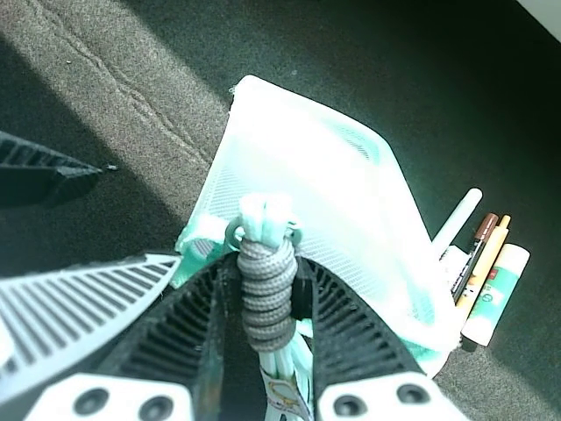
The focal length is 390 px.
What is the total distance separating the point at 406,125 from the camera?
12.85 inches

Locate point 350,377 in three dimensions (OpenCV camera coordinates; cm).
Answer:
(1.2, 3.5, 8.2)

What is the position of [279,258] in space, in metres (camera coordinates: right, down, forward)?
(-0.004, 0.015, 0.126)

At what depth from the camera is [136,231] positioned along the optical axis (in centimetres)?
29.7

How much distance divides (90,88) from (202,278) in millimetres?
248

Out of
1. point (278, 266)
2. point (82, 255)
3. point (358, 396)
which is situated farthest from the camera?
point (82, 255)

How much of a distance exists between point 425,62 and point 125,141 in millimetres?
251

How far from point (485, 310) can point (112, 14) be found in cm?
36.9

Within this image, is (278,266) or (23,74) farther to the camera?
(23,74)

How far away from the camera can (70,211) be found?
0.293 meters

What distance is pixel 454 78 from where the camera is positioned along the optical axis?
335 millimetres

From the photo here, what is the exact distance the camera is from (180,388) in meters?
0.075

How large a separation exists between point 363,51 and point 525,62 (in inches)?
5.63

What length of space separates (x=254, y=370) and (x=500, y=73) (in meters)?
0.316

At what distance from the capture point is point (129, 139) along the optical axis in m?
0.303

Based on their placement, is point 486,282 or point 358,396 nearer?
point 358,396

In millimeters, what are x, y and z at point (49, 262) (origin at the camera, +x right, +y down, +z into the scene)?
(-175, 38, 288)

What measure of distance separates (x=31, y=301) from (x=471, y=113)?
0.336m

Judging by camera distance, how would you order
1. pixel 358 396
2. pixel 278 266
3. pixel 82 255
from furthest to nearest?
pixel 82 255 > pixel 278 266 > pixel 358 396

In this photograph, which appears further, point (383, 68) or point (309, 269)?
point (383, 68)

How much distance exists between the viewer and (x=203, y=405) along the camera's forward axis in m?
0.083

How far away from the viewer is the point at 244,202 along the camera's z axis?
12.5cm

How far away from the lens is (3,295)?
8.8 centimetres
